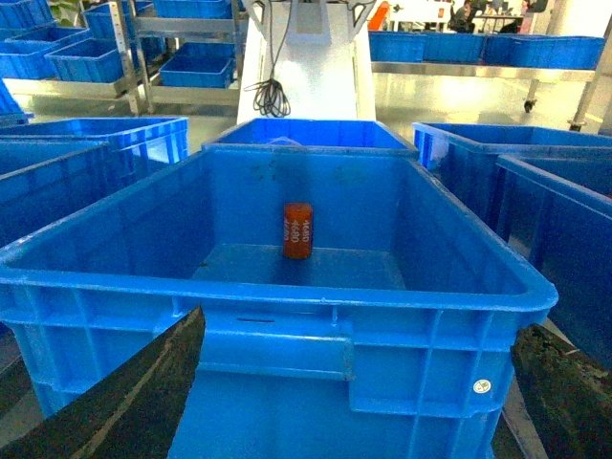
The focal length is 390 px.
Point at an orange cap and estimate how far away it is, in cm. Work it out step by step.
Location: (297, 230)
Endpoints: (297, 258), (298, 203)
Apparent size = sqrt((298 - 297)^2 + (258 - 203)^2) = 55 px
True size: about 8.5 cm
Depth = focal length * true size / apparent size = 390 * 8.5 / 55 = 60.3 cm
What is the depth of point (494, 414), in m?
0.233
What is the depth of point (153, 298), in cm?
20.3
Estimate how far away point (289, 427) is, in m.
0.240
